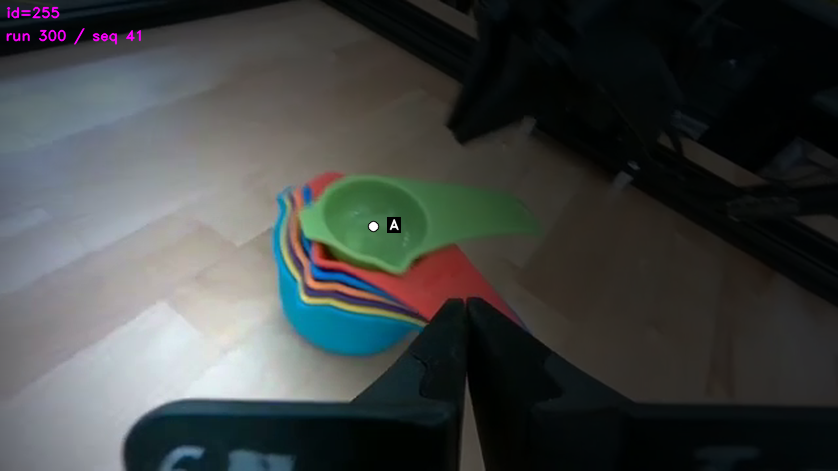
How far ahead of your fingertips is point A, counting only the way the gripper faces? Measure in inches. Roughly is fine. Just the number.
4
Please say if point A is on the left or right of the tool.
left
